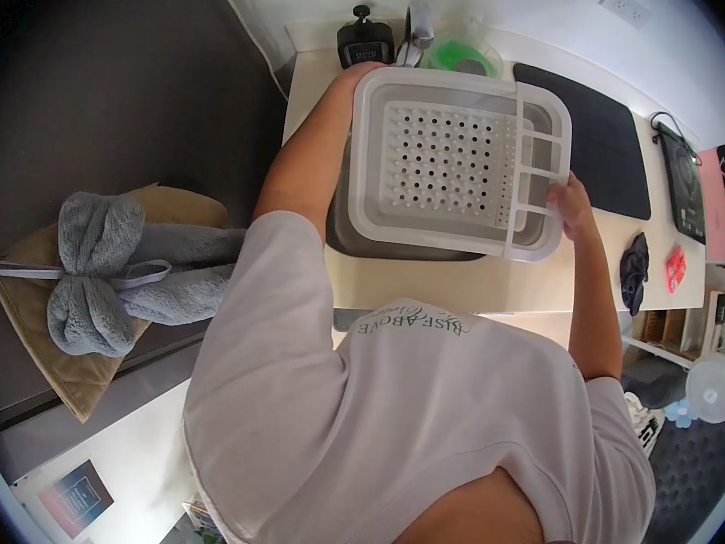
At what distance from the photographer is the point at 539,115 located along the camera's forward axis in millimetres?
332

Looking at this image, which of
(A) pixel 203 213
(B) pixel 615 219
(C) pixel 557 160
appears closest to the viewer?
(A) pixel 203 213

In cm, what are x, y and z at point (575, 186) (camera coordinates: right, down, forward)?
(30.2, -12.5, 29.7)

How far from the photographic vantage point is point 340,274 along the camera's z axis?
50.4 cm

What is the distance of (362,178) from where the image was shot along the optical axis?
41.8cm

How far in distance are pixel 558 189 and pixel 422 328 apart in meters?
0.30

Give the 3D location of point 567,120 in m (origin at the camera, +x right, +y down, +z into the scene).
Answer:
(0.307, -0.233, 0.290)

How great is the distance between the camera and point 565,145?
30.4 cm

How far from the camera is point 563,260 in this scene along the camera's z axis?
1.460ft

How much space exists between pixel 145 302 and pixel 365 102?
389 mm

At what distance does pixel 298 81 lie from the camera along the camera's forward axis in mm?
494

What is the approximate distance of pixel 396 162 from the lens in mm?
467

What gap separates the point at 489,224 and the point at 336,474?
464 millimetres

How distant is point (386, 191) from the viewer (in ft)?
1.60

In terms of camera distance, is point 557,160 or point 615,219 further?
point 615,219

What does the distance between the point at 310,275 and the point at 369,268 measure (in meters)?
0.30

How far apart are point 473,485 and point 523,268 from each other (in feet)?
1.43

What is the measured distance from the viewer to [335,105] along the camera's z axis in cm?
33.7

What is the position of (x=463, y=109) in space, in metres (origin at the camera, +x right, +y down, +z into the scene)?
(0.174, -0.284, 0.403)

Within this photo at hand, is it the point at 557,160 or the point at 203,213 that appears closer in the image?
the point at 203,213

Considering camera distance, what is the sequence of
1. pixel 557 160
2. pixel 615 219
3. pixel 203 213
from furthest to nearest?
pixel 615 219
pixel 557 160
pixel 203 213

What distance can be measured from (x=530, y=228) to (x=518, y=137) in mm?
159
